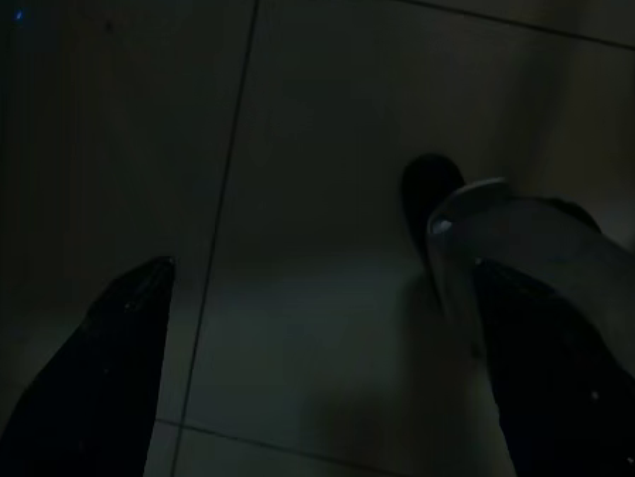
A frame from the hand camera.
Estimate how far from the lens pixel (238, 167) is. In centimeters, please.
Roughly 62.7 cm
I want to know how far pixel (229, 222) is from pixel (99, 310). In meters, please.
Roughly 0.569 m
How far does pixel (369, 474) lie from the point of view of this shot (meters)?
Roughly 0.792 m
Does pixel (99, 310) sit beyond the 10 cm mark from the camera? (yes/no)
No
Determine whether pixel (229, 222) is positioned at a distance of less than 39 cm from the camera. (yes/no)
No
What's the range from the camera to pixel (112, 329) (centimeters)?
Roughly 8.1 cm
